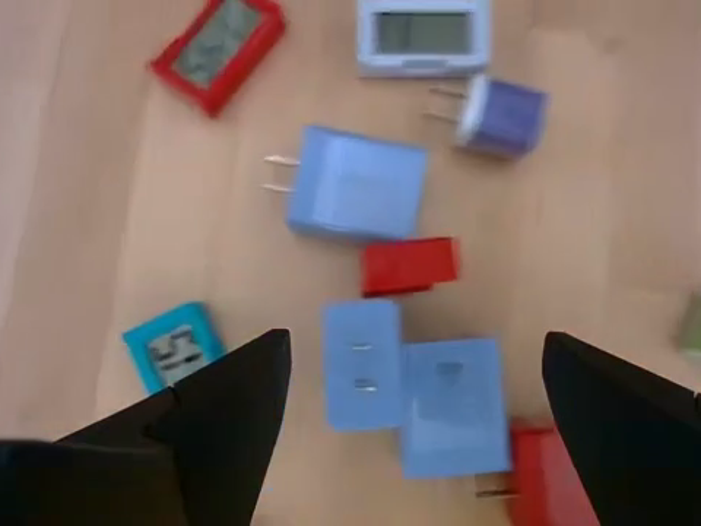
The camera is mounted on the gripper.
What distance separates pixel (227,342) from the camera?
It's 22.4 cm away.

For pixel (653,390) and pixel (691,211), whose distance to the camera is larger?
I'd go with pixel (691,211).

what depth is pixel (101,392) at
22.2 cm from the camera.

